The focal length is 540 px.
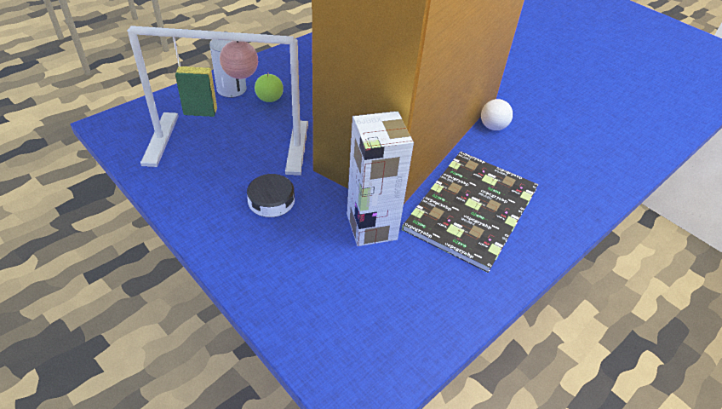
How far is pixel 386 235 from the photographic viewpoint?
0.94 metres

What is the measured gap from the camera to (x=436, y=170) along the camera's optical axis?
108.6 cm

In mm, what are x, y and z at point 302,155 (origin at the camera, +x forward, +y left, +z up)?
(1078, 116, 98)

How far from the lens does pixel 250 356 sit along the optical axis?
5.190ft

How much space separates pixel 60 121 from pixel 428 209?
6.269 feet

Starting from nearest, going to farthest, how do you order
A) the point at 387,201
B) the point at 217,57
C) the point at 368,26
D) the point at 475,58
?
the point at 368,26
the point at 387,201
the point at 475,58
the point at 217,57

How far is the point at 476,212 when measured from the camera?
0.99 meters

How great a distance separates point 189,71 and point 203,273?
0.36 metres

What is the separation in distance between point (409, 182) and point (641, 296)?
1.23m

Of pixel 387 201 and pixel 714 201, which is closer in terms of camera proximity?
pixel 387 201

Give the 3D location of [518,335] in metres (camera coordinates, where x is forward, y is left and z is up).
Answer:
(1.683, -0.488, -0.406)

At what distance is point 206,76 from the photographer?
0.96 meters

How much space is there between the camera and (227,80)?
117.7 centimetres

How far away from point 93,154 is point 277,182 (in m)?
0.40

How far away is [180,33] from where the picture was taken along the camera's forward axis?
36.26 inches

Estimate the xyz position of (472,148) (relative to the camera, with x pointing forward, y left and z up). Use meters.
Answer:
(1.141, -0.236, 0.118)

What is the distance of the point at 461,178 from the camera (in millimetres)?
1054

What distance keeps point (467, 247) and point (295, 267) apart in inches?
11.66

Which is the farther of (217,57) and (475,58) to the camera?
(217,57)

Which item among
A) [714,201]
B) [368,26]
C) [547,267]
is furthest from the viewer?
[714,201]

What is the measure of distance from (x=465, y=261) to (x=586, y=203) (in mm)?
299

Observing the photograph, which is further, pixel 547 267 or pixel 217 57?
pixel 217 57

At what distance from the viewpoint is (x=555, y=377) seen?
5.221 feet
